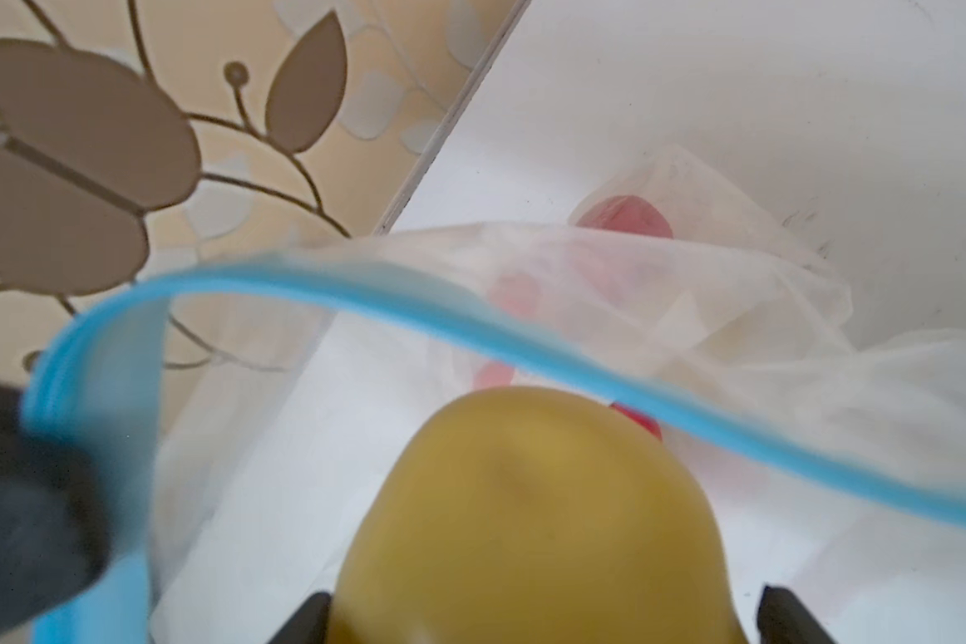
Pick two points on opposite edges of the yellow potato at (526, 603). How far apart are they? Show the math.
True size ≈ 5.8 cm
Opposite edges: (333, 603), (731, 603)
Size in pixels = 731 − 333 = 398 px
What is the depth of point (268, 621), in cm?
38.2
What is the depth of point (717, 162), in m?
0.359
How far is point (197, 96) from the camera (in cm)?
40.3
